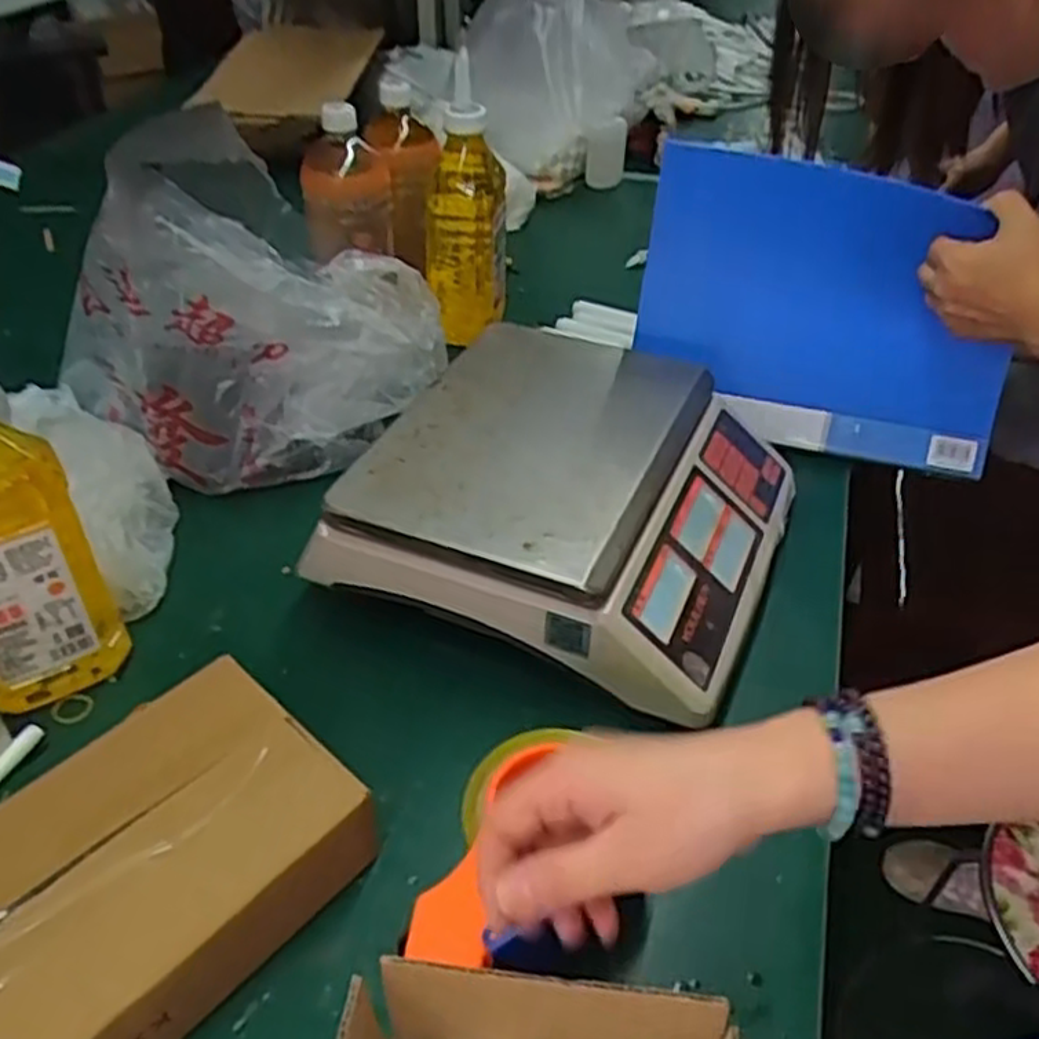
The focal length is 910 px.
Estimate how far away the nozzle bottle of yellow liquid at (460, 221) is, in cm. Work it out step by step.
Edge pixels: (466, 98), (466, 346)
Physical span ≈ 24.1 cm
Span in the image = 346 - 98 = 248 px
Distance from the camera = focal length · physical span / span in the image = 910 · 24.1 / 248 = 88.4 cm
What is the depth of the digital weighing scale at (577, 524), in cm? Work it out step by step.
Edge pixels: (335, 480), (746, 642)
Physical span ≈ 32.1 cm
Span in the image = √((746 - 335)² + (642 - 480)²) = 442 px
Distance from the camera = focal length · physical span / span in the image = 910 · 32.1 / 442 = 66.1 cm
